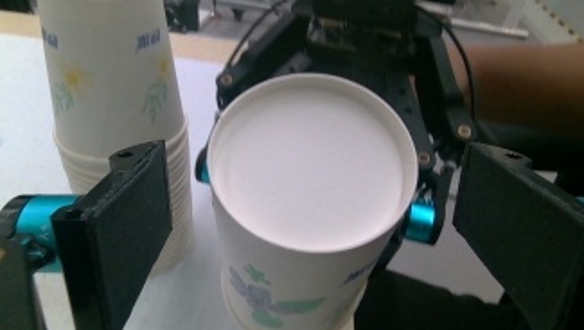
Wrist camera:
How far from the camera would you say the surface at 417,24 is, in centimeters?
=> around 17.7 centimeters
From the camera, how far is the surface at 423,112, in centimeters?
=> around 18.2 centimeters
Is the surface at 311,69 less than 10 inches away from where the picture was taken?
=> yes
